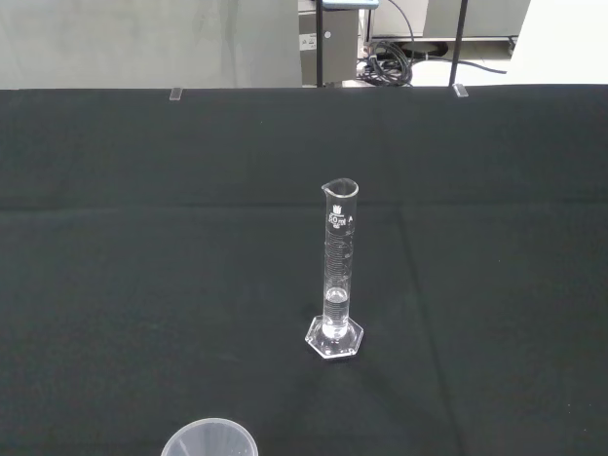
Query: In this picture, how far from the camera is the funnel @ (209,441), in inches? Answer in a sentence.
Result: Measured from the camera, the funnel @ (209,441) is 18.2 in away.
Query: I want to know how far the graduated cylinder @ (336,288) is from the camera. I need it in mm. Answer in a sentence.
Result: Looking through the camera, the graduated cylinder @ (336,288) is about 576 mm away.
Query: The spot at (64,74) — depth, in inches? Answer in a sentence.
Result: The camera sees the spot at (64,74) at a depth of 60.4 in.
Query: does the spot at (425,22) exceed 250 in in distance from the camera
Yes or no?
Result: No.
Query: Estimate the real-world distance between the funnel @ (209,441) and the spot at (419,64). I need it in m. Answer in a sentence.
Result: As the crow flies, the funnel @ (209,441) to the spot at (419,64) is 2.466 m.
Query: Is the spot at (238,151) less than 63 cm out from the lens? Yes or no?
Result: No.
